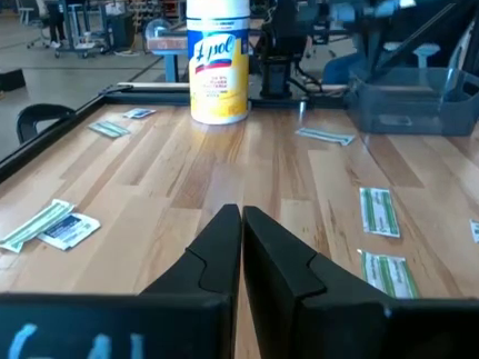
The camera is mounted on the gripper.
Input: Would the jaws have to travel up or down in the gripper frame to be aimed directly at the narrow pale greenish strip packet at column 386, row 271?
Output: You'd move down.
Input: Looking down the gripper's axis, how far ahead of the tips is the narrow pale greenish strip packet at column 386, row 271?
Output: About 16.8 cm, forward only.
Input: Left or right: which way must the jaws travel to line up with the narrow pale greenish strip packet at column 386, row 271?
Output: Right, judging by the image.
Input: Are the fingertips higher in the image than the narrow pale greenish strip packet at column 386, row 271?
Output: Yes.
